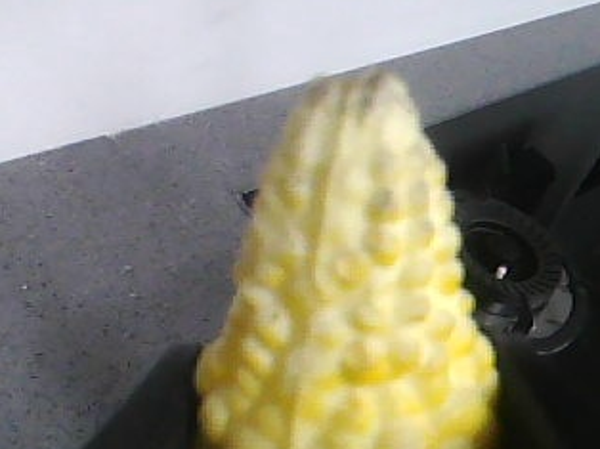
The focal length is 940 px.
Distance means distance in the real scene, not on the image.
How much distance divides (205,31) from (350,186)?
672 millimetres

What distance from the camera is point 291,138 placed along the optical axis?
99 millimetres

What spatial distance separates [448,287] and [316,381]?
0.017 m

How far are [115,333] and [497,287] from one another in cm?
28.9

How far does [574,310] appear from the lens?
0.753m

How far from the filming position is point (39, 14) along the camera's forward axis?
2.030ft

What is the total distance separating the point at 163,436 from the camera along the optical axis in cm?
9.1

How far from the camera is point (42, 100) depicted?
680mm

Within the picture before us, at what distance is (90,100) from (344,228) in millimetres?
650

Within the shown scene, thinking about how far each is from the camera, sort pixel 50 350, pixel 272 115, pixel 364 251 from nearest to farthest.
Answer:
pixel 364 251, pixel 50 350, pixel 272 115

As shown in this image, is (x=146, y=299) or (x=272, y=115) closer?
(x=146, y=299)

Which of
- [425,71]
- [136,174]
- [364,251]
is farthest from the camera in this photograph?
[425,71]

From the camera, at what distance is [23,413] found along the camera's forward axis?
0.555 meters

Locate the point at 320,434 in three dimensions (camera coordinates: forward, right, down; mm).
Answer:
(89, 2, 20)

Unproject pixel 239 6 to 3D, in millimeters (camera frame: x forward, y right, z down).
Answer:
(747, -49, -174)

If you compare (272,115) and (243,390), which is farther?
(272,115)

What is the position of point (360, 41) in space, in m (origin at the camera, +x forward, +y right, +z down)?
(0.901, 0.058, -0.178)

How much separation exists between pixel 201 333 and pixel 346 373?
1.804 ft

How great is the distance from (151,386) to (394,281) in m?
0.030

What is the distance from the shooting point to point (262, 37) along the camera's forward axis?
31.31 inches

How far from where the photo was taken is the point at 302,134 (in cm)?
9.7

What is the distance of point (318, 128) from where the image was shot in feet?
0.315
